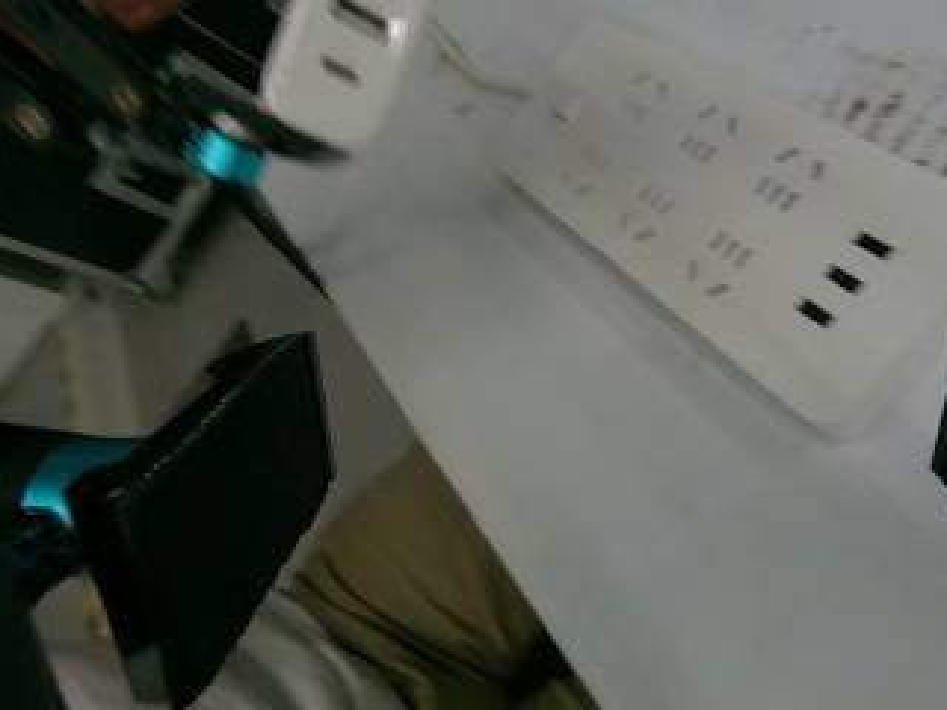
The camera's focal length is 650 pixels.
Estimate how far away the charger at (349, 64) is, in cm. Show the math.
Actual span ≈ 2.7 cm
Endpoints: (274, 38), (396, 81)
Span in the image = √((396 - 274)² + (81 - 38)²) = 129 px
Depth = focal length · actual span / span in the image = 650 · 2.7 / 129 = 13.6 cm
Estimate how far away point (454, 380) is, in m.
0.330
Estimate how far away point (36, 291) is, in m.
2.297
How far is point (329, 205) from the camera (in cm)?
44.2
